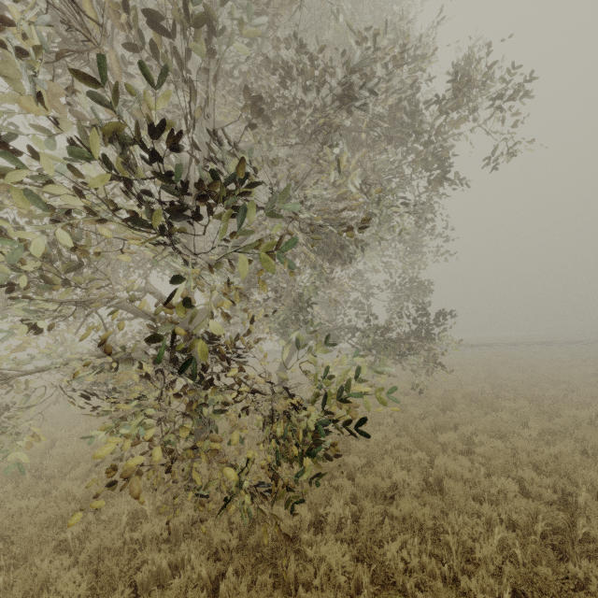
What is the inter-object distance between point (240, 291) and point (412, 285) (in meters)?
11.7

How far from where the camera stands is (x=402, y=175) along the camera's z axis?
24.1 feet

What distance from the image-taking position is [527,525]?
4.93 meters

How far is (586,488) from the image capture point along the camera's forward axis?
6.05m

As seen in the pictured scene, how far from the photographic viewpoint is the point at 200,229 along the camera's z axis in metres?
8.96

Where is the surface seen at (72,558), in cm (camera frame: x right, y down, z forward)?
(-338, 387, 446)

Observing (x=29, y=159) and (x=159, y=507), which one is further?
(x=159, y=507)

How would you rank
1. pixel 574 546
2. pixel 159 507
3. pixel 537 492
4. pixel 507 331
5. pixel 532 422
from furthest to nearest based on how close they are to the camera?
pixel 507 331, pixel 532 422, pixel 537 492, pixel 159 507, pixel 574 546

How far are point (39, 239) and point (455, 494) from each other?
282 inches

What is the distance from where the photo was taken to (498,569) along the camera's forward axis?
4.14 m

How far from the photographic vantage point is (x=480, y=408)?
1105 centimetres

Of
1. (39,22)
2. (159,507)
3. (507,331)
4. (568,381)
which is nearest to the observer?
(39,22)

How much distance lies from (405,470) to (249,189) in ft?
23.0

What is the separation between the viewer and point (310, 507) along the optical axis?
5648mm

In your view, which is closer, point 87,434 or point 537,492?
point 537,492

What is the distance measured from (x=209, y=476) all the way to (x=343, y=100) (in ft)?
18.1

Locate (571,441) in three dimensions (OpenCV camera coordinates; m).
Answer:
(7.09, 3.71, 7.79)

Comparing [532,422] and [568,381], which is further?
[568,381]

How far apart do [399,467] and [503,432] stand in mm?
4217

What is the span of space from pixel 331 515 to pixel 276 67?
7429 millimetres

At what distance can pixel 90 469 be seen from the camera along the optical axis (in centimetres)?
763

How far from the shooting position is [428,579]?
425 cm
